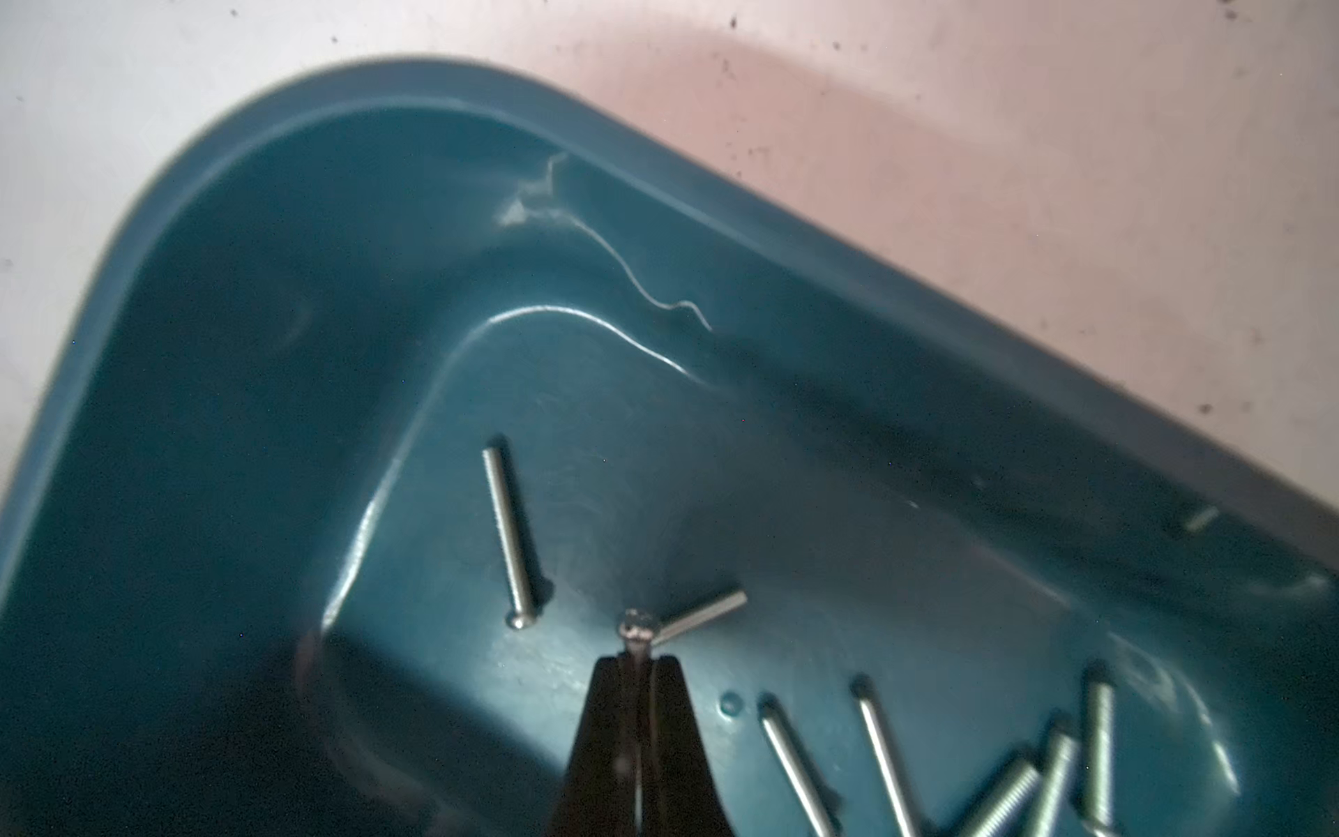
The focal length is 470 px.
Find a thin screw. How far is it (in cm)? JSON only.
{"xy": [523, 614], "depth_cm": 12.5}
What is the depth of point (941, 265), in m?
0.11
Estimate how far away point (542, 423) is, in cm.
12.2
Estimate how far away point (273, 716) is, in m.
0.13
